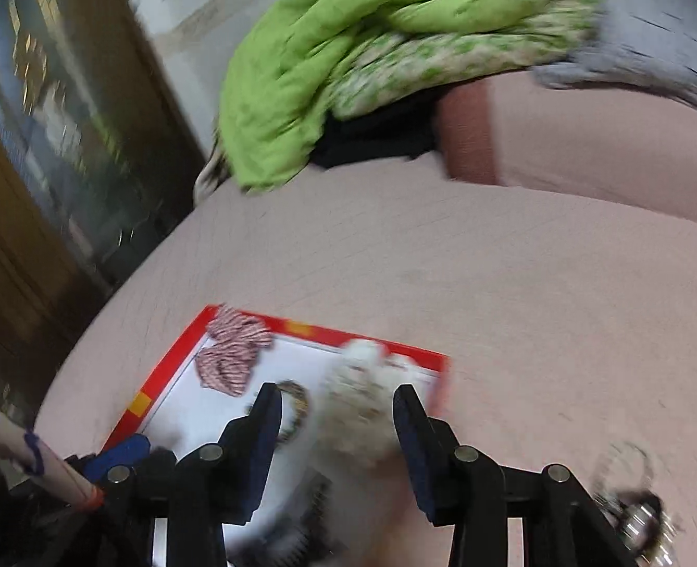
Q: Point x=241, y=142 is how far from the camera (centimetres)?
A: About 58.1 centimetres from the camera.
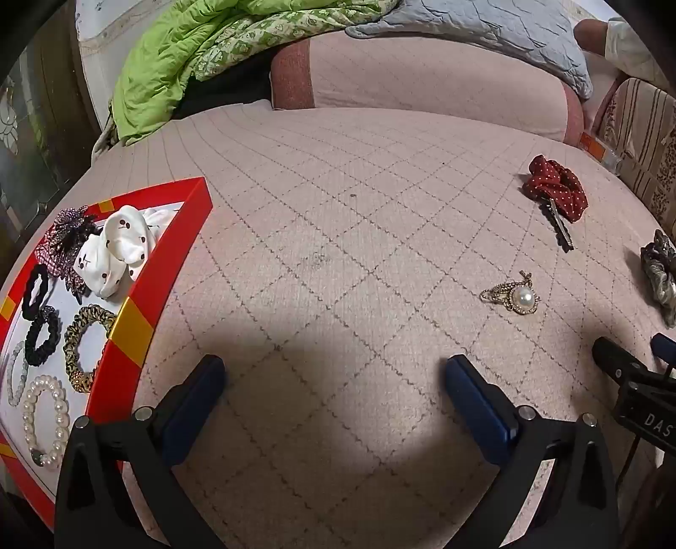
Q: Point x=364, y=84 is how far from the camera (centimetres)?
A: About 41.2 centimetres from the camera.
